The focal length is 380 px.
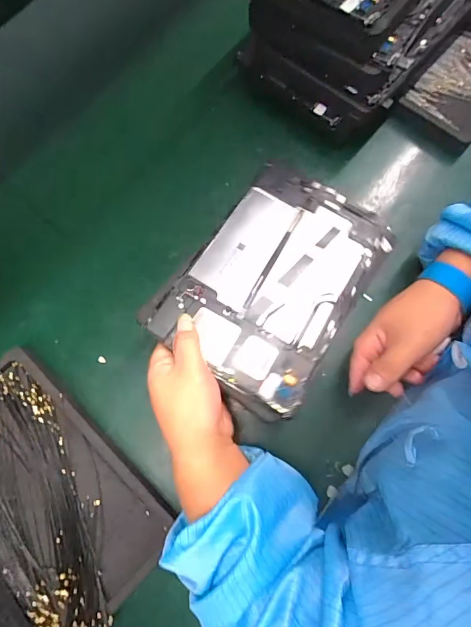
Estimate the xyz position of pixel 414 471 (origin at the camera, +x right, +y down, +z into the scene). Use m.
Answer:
(0.107, 0.094, 0.228)

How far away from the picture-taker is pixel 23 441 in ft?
1.224

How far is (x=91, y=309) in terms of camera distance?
0.419 m

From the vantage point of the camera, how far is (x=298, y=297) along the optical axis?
1.190 ft

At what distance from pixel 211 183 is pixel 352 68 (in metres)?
0.185

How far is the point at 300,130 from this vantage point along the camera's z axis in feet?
1.398

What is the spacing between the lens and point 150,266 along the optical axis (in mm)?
430

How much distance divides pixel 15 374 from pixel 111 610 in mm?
232

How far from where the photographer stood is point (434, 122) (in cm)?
43.3

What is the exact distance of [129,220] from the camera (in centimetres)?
43.4

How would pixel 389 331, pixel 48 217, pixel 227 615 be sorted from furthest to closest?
1. pixel 48 217
2. pixel 389 331
3. pixel 227 615

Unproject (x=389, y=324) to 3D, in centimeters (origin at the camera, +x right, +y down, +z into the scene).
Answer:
(13.4, 0.9, 33.2)

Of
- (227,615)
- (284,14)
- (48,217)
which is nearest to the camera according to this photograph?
(227,615)

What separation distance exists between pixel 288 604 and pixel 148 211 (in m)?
0.385

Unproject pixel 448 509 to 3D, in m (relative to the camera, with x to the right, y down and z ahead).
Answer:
(0.107, 0.099, 0.193)

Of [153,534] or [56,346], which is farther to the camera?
[56,346]

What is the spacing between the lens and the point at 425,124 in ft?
1.425

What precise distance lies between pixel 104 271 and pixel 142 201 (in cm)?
9.4

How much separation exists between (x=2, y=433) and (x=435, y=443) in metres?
0.380

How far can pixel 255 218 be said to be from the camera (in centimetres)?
39.0

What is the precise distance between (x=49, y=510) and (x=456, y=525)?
1.116 ft

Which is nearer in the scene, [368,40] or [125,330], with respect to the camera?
[368,40]
